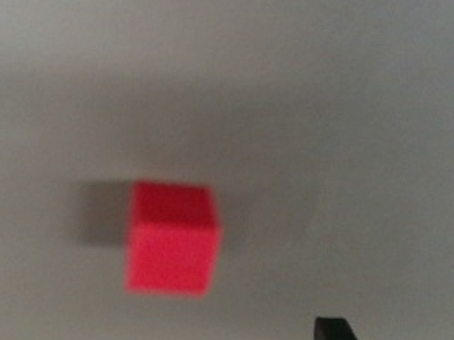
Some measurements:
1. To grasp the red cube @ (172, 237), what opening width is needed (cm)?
roughly 3.7 cm
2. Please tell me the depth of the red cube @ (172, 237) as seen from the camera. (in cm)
roughly 25.7 cm
